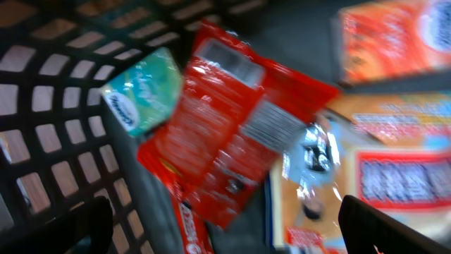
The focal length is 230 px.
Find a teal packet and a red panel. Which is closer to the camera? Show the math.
Teal packet: pixel (144, 99), depth ≈ 19.3 cm
Red panel: pixel (402, 176), depth ≈ 16.5 cm
Depths: 16.5 < 19.3
Answer: red panel
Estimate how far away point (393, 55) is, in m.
0.157
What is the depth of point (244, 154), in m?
0.172
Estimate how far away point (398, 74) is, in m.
0.160
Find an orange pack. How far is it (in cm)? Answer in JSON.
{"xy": [394, 39], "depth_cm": 15.5}
